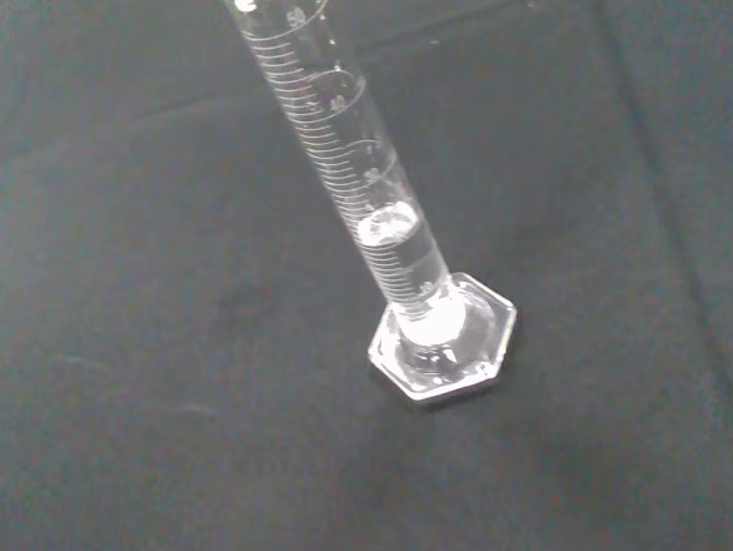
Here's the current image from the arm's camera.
- Report the depth value at pixel (621, 133). No need to be exact.
- around 36 centimetres
- Which is closer to the camera if you compare pixel (222, 367) and pixel (4, 39)?
- pixel (222, 367)
- depth check: pixel (402, 20) beyond pixel (437, 228)? True or false?
- true
- More than 20 centimetres between the camera and pixel (293, 288)? True or false?
- true
